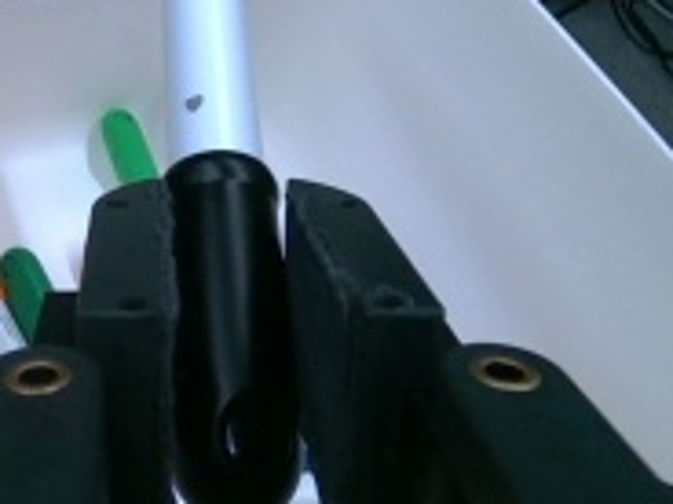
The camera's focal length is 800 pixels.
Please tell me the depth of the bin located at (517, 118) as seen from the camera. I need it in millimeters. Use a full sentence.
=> From the viewpoint of this photo, the bin located at (517, 118) is 260 millimeters away.
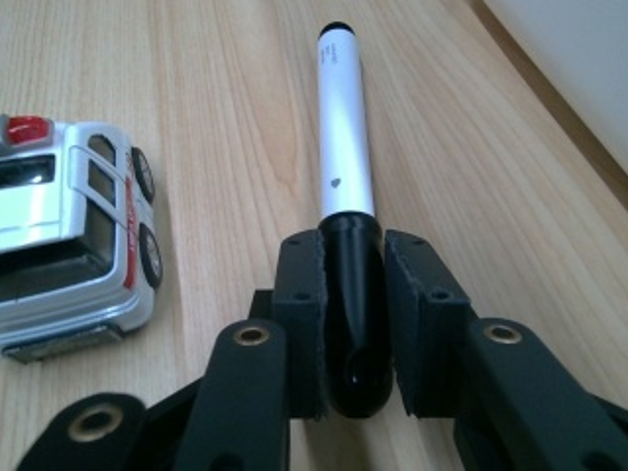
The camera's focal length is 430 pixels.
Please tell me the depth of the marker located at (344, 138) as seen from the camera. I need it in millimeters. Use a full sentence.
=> From the viewpoint of this photo, the marker located at (344, 138) is 116 millimeters away.
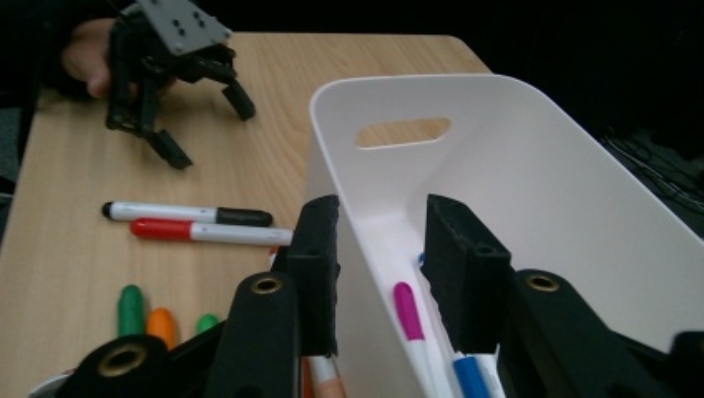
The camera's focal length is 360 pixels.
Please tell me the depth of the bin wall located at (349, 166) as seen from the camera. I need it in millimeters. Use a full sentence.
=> From the viewpoint of this photo, the bin wall located at (349, 166) is 283 millimeters away.
